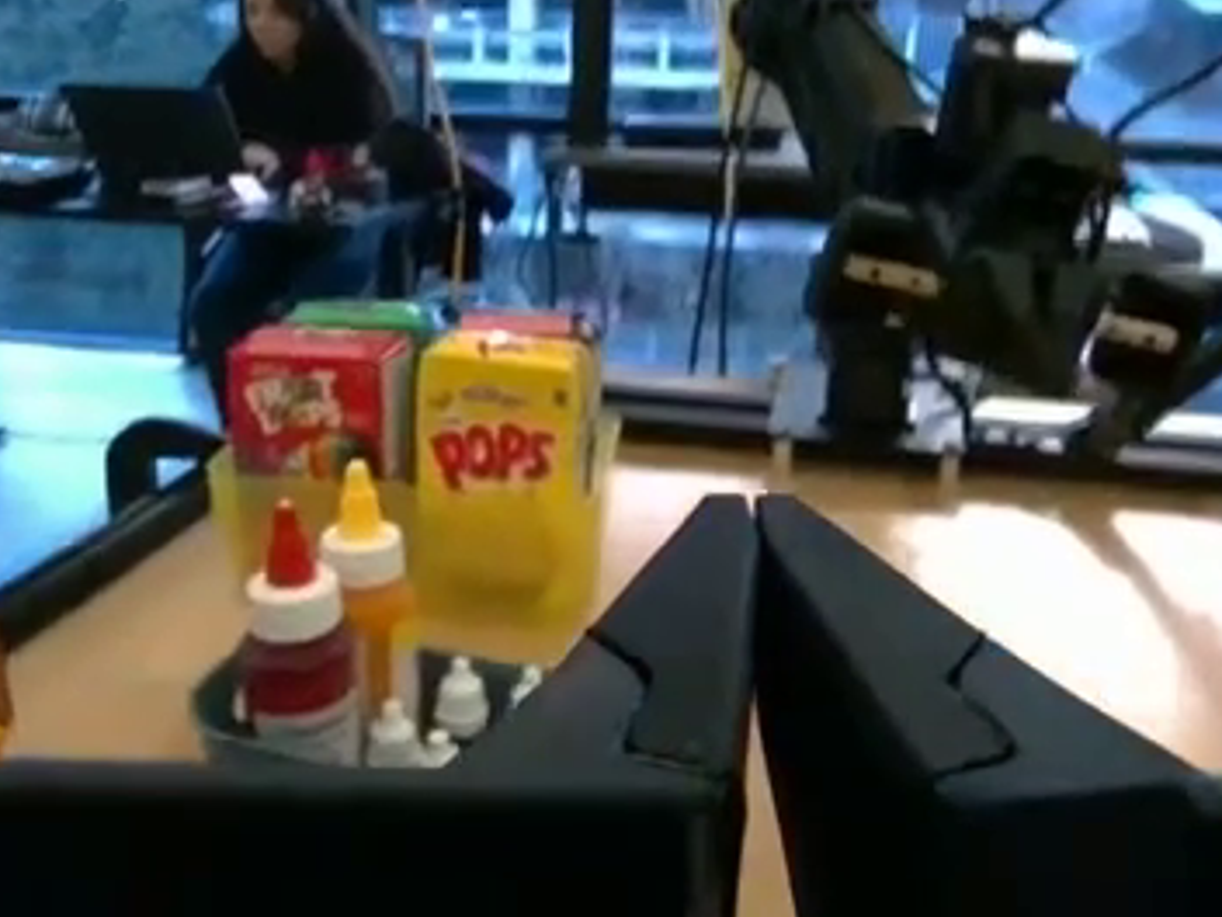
Question: Suppose two grippers wait at opposite side edges of the image. Which one, right or left, has the shorter reach to the red carton @ (317, 376)?
Answer: Left.

Question: Which border of the image, right or left, is nearer to the red-capped bottle @ (300, 651)?
Answer: Left.

